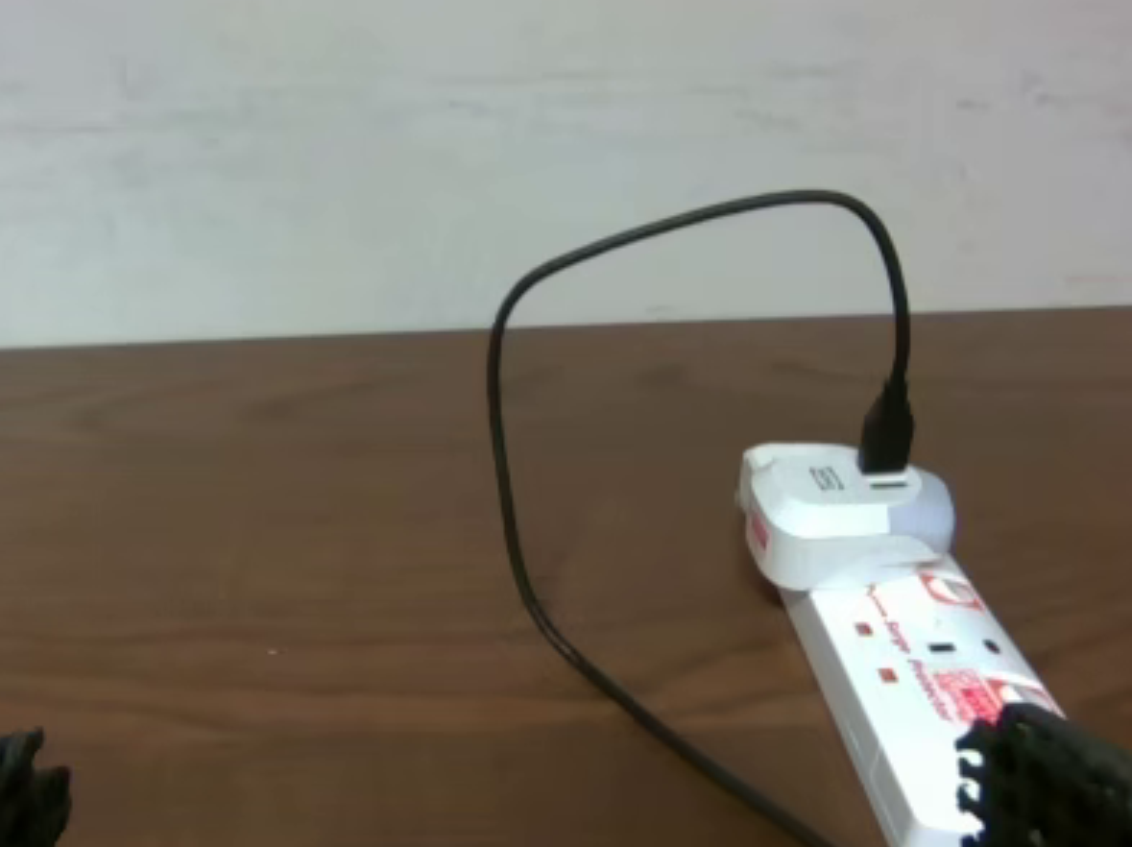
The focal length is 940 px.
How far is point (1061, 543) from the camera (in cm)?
39.0
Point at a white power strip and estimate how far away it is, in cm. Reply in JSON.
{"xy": [914, 658], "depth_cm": 29.7}
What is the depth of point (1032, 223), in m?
0.573
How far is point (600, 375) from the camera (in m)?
0.544
